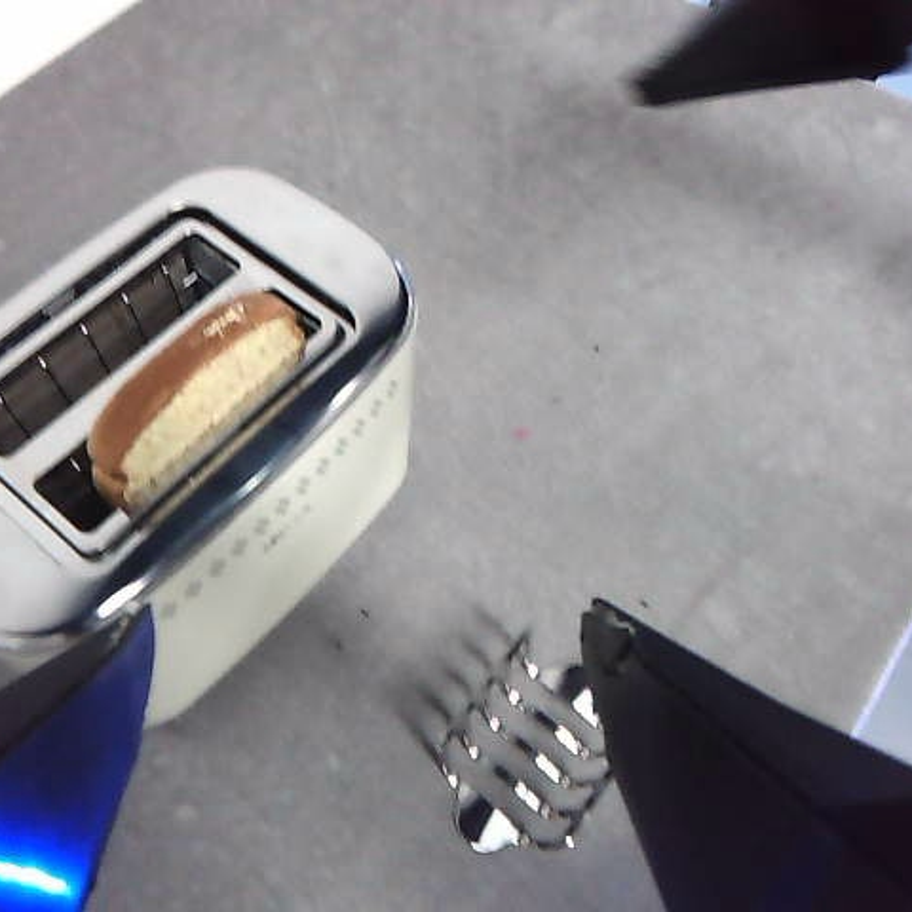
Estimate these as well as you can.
[request] Does reaching the bread mean moving the hand left or right? Use a full sentence.
[reply] For alignment with the bread, the direction of travel is left.
[request] How far is it, along the gripper's heading, from the fingertips to the bread? Use a full sentence.
[reply] Counting only the direction the gripper points, the bread is ahead of the jaw tips by 0.211 meters.
